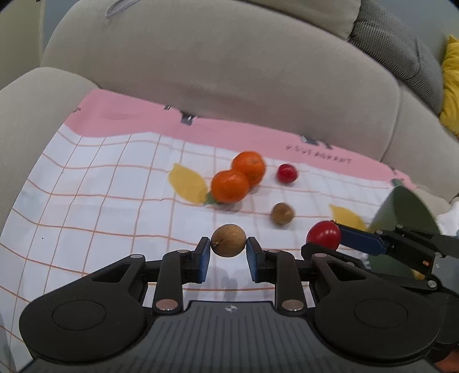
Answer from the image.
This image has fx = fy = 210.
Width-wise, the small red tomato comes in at 32 mm.
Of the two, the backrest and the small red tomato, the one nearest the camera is the small red tomato.
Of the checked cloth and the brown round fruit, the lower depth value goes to the brown round fruit.
